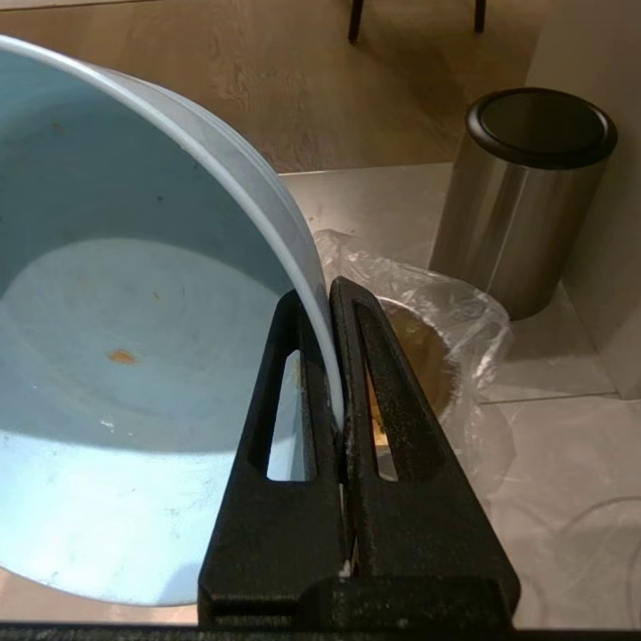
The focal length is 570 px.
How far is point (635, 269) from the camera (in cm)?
80.7
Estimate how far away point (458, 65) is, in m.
1.565
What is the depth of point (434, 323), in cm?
58.8
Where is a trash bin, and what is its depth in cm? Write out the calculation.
Position in the image: (540, 139)
Edge pixels: (453, 170), (581, 223)
Span in the image = √((581 - 453)² + (223 - 170)²) = 139 px
True span ≈ 19.7 cm
Depth = focal length × true span / span in the image = 570 × 19.7 / 139 = 80.8 cm
